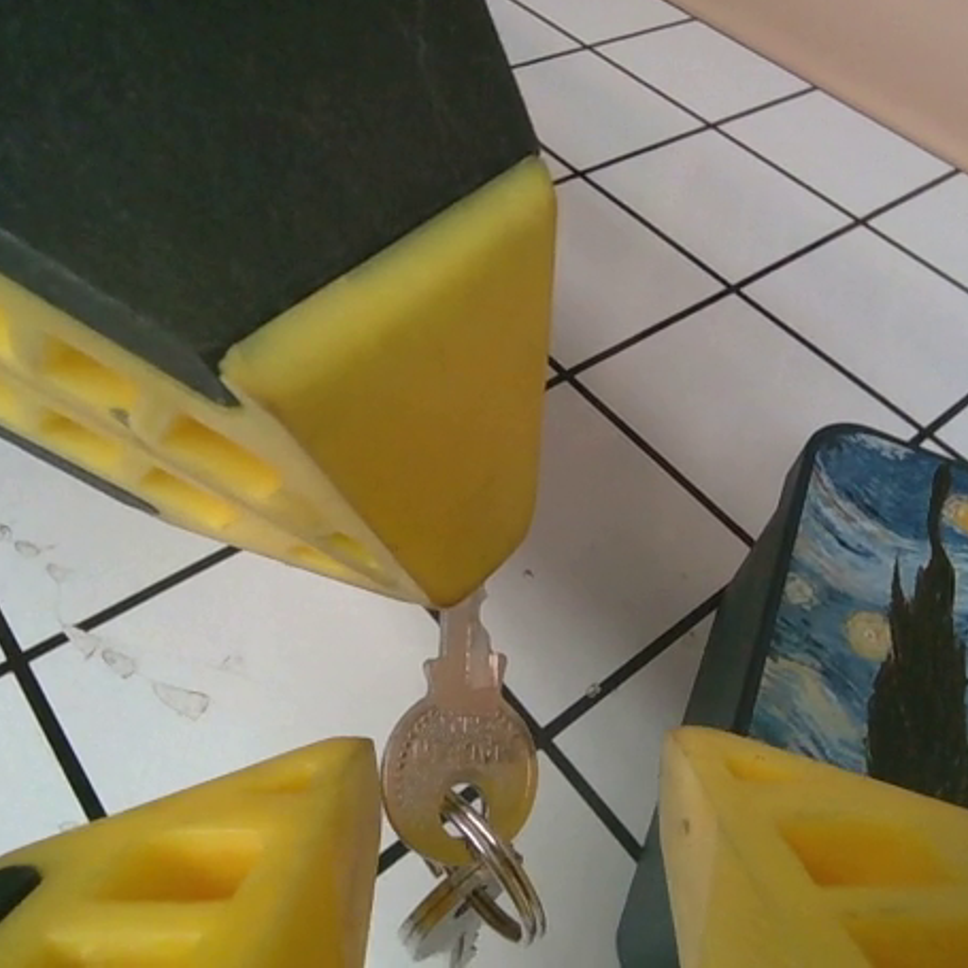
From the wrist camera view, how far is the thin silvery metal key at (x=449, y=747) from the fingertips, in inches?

0.3 inches.

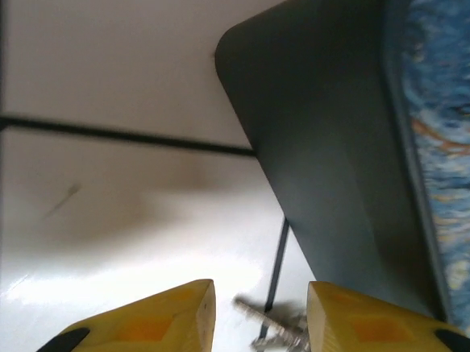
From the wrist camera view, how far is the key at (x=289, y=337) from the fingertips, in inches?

2.8 inches.

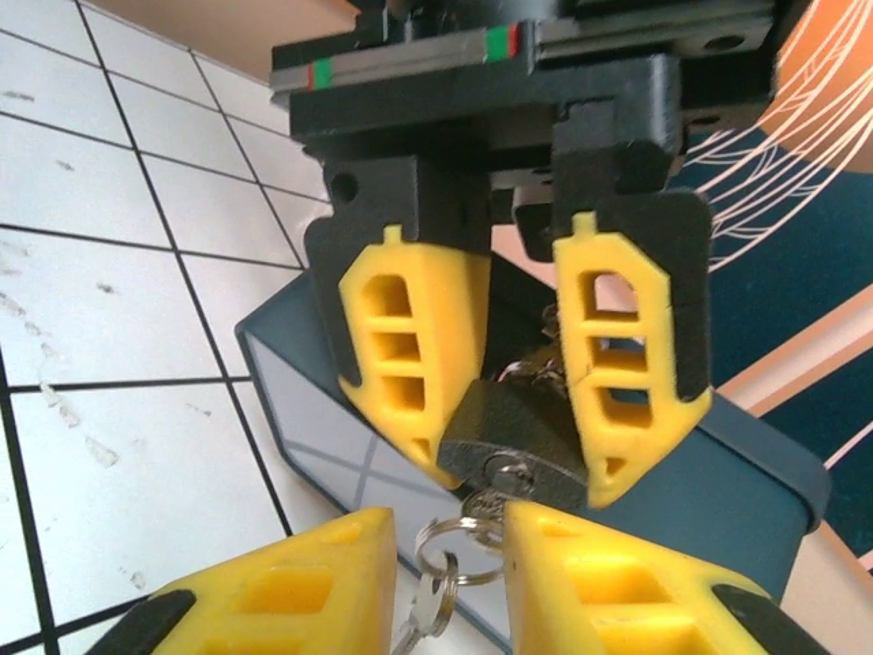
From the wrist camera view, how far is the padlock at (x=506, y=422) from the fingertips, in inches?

1.3 inches.

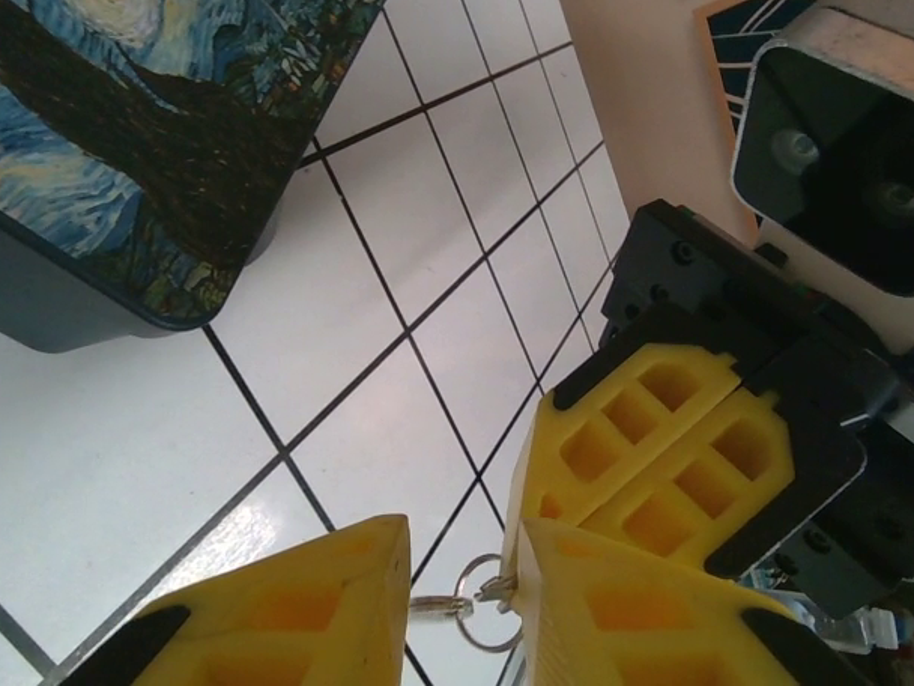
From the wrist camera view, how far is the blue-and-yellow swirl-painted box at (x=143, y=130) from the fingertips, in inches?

4.6 inches.

